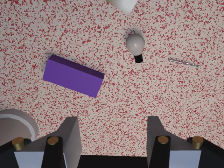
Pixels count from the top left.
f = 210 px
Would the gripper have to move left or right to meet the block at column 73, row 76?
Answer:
Left
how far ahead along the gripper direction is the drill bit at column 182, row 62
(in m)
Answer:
0.254 m
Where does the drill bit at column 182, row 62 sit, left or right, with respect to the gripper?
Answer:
Right
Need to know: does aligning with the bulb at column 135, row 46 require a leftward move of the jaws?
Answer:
Nope
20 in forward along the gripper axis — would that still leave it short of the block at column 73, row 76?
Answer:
Nope
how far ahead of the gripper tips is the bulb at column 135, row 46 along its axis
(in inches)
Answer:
8.9 in
